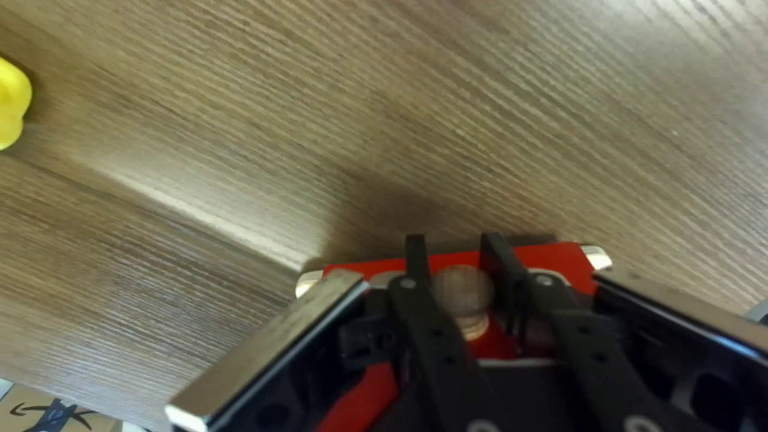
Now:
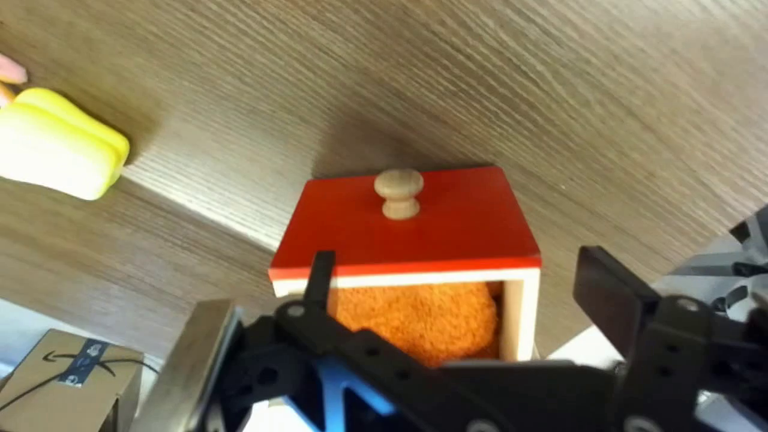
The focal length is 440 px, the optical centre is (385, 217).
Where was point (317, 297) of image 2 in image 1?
on the gripper
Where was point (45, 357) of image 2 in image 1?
[13, 411]
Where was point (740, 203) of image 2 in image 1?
out of view
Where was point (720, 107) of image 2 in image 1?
out of view
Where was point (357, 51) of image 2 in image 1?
out of view
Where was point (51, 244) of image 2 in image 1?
out of view
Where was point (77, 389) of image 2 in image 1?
out of view
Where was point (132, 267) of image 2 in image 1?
[57, 282]
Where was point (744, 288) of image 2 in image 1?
out of view
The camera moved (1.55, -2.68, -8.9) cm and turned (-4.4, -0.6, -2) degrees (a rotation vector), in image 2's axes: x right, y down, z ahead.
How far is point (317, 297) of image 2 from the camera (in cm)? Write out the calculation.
Same point in image 1: it moves with the camera, so can't triangulate
Depth ~ 12.4 cm
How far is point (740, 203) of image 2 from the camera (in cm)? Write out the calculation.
Same point in image 1: out of view, so can't triangulate
Depth ~ 26.2 cm
